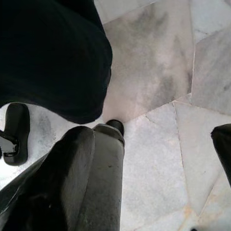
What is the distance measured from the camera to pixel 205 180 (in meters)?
0.610

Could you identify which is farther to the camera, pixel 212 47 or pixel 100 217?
pixel 212 47

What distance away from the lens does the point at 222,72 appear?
578 mm

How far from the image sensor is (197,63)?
57.7cm

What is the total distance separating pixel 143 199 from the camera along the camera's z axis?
2.049 ft

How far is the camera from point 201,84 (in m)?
0.582

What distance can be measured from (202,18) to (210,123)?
324 millimetres

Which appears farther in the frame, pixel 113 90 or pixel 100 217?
pixel 113 90

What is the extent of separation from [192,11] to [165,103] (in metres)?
0.290

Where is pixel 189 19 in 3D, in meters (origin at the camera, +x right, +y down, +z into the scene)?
(0.227, -0.293, 0.568)

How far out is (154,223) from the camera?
634mm

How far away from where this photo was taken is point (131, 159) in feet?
2.009

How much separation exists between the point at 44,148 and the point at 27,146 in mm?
52

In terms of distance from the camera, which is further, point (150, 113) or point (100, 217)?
point (150, 113)

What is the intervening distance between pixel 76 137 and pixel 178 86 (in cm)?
55.3

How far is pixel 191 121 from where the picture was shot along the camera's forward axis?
0.594m

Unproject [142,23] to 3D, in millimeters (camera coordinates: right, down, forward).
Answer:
(83, -279, 574)
